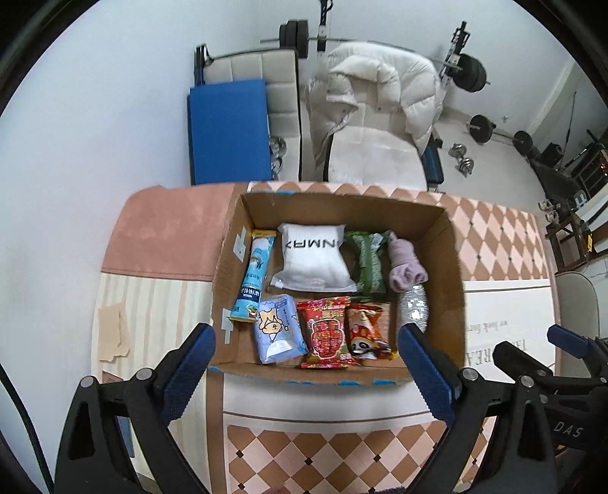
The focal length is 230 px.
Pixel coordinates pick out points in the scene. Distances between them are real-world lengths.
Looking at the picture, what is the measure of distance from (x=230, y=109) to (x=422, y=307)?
0.85m

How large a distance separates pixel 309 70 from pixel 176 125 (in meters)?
1.31

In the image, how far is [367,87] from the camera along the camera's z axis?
773mm

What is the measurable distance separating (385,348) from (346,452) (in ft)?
0.68

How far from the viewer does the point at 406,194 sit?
1.502ft

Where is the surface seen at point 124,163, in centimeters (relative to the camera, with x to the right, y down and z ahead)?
(-47.2, -24.2, 42.9)

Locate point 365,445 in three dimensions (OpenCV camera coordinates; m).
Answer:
(0.099, 0.318, 0.291)

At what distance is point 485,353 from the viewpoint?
0.34 m

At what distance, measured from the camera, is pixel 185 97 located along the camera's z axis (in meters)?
0.62

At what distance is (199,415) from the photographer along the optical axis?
1.007ft

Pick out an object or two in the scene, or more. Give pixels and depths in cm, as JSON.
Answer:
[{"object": "cardboard box", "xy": [452, 266], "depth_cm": 30.1}]

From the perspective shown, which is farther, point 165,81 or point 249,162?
point 249,162

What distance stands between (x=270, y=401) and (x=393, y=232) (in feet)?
1.16

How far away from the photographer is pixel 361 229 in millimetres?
394

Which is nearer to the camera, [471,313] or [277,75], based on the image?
[471,313]

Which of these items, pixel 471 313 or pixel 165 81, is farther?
pixel 165 81

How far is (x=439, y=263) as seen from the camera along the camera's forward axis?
342 mm

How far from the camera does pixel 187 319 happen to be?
37.0cm
